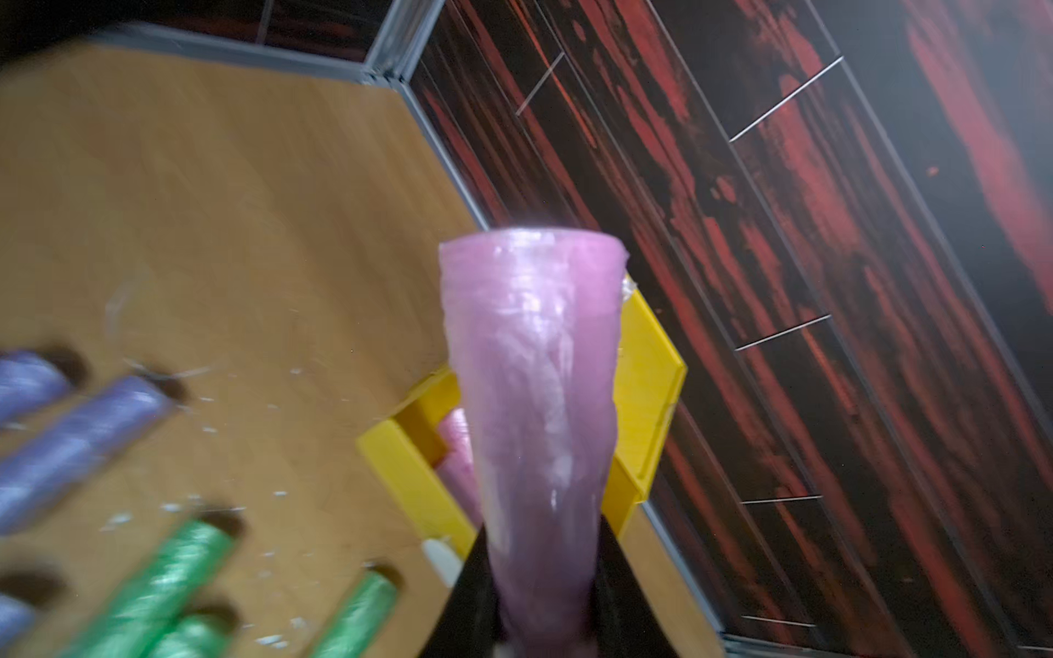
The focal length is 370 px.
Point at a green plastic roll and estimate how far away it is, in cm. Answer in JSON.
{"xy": [144, 608], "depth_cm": 23.7}
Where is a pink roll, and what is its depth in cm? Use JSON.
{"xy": [532, 286], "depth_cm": 6.7}
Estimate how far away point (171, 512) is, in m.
0.283
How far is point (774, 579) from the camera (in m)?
0.604
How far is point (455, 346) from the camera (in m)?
0.075
